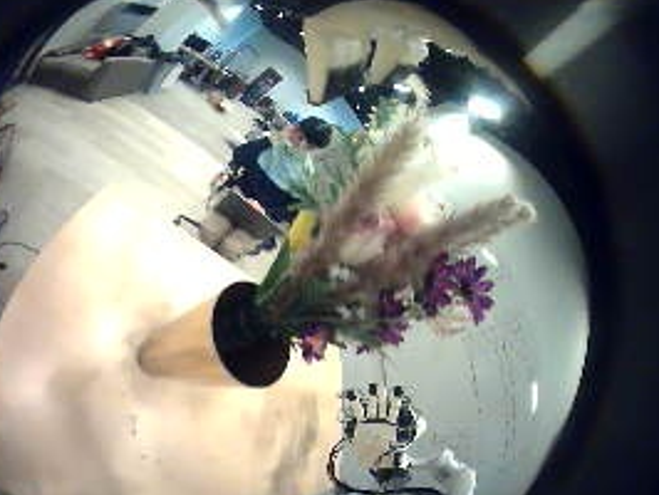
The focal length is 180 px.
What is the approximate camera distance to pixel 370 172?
122 millimetres

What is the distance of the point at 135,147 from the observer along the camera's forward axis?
101.5 centimetres

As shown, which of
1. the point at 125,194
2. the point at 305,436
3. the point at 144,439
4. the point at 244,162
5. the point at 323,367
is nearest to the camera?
the point at 144,439

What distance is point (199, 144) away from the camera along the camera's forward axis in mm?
2028

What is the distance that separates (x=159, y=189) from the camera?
111.8 cm

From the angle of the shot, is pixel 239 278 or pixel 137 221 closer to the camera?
pixel 137 221

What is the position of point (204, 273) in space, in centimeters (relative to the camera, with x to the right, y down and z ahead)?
(-31.5, 5.6, 39.9)

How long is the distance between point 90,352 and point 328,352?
0.951 metres

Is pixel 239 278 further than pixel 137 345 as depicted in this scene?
Yes

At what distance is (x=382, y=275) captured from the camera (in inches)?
5.51

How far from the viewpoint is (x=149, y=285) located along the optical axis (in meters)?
0.246

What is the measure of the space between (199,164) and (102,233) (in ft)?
7.071

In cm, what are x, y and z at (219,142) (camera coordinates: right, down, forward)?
(-157.1, -184.3, 255.7)

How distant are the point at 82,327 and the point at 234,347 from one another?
0.896 feet

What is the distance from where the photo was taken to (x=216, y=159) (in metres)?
2.230

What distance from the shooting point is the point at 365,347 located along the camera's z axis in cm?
15.0

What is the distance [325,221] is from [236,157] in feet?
3.626

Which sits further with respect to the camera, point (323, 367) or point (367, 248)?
point (323, 367)

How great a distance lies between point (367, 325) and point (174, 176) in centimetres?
201.8

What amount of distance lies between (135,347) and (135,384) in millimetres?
70

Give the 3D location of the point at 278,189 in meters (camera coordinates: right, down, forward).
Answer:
(-0.297, -0.379, 1.168)

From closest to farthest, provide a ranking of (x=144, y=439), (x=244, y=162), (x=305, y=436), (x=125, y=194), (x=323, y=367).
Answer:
(x=144, y=439)
(x=125, y=194)
(x=305, y=436)
(x=323, y=367)
(x=244, y=162)

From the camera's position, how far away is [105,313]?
139 mm
